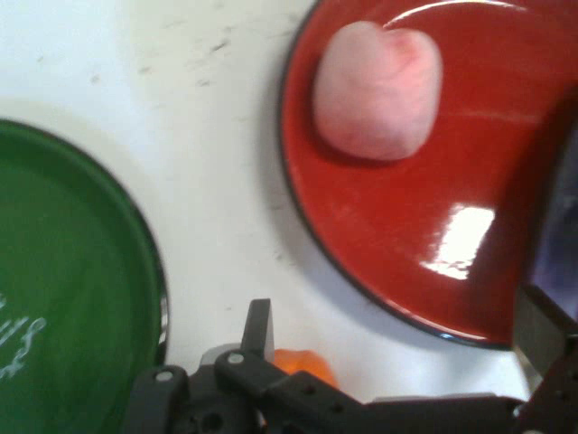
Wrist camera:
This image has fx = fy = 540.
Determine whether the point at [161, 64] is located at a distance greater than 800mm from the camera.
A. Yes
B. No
B
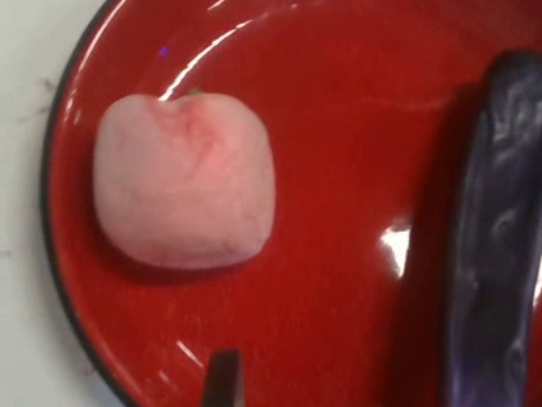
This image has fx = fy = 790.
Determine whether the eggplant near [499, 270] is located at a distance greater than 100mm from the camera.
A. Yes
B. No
A
